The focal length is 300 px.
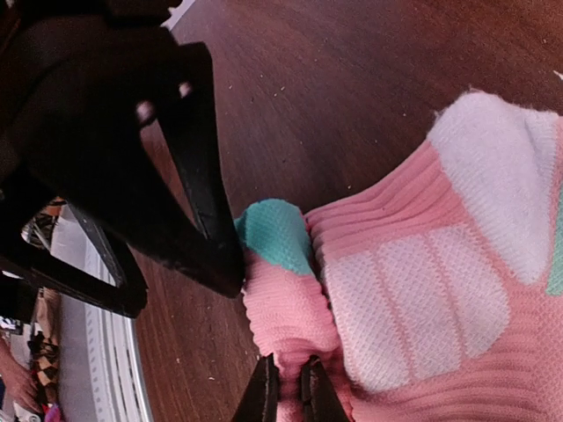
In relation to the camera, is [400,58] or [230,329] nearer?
[400,58]

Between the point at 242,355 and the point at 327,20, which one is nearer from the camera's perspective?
the point at 242,355

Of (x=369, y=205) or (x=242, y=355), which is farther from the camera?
(x=242, y=355)

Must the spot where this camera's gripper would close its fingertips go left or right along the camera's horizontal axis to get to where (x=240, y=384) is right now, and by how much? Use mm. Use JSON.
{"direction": "left", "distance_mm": 22}

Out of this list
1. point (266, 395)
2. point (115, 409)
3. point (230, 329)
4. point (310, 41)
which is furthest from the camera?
point (115, 409)

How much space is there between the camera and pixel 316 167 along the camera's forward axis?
0.417 feet

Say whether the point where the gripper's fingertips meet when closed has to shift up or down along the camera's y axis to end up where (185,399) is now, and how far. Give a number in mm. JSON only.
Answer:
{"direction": "down", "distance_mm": 55}

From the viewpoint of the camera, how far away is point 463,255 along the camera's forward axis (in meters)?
0.066

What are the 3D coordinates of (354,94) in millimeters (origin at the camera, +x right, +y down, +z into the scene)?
(30, -51, 125)

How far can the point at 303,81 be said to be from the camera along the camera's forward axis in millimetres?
150

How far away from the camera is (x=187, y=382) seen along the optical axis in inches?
5.64

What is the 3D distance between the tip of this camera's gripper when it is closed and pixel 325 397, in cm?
2.9

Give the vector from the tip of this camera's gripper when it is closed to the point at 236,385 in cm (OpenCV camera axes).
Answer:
(-2.5, 2.7, 2.9)

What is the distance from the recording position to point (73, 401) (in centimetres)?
27.6

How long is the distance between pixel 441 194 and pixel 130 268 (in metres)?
0.120

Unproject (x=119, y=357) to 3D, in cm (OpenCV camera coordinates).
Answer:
(-14.2, 12.7, 20.6)

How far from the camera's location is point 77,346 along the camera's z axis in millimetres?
287

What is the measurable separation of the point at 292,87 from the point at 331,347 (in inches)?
5.13

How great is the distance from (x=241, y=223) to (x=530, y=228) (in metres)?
0.086

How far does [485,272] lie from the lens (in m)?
0.061

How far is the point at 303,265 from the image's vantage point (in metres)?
0.086

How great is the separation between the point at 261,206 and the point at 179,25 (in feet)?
1.383

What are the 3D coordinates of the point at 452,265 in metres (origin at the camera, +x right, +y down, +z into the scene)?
(0.042, 0.014, 0.066)

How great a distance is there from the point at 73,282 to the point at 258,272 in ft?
0.225

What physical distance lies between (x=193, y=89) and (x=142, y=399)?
211mm

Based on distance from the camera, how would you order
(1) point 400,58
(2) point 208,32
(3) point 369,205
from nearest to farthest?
(3) point 369,205 < (1) point 400,58 < (2) point 208,32

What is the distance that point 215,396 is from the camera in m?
0.127
